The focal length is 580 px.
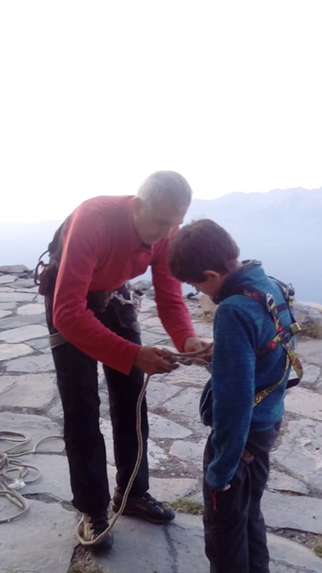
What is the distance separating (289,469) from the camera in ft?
10.7

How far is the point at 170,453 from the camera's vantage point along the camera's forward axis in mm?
3449

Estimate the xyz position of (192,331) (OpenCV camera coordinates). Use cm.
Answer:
(14, 20, 252)

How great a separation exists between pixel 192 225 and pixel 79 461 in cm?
117

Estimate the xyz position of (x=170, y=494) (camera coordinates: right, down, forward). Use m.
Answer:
(0.05, 1.07, 2.94)

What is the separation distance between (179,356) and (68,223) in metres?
0.67

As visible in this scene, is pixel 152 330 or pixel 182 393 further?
pixel 152 330

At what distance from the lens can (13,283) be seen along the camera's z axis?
30.0 feet

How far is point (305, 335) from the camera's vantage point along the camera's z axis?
6037 millimetres

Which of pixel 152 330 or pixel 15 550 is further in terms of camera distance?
pixel 152 330

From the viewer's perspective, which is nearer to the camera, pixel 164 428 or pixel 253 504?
pixel 253 504

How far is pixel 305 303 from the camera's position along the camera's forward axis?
24.7 feet

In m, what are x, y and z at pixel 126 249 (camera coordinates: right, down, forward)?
(-0.13, -0.14, 2.20)

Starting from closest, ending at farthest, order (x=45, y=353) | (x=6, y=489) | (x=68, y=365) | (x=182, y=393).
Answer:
1. (x=68, y=365)
2. (x=6, y=489)
3. (x=182, y=393)
4. (x=45, y=353)

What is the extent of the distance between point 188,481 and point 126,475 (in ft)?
1.91

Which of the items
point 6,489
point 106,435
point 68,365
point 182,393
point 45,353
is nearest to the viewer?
point 68,365

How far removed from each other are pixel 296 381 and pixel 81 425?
2.94ft

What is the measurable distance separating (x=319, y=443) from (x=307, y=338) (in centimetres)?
245

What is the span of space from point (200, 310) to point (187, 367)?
210 centimetres

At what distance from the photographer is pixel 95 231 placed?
6.93 feet

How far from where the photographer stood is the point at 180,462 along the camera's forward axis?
131 inches

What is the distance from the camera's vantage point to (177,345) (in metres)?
2.50

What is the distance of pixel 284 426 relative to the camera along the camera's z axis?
382 centimetres
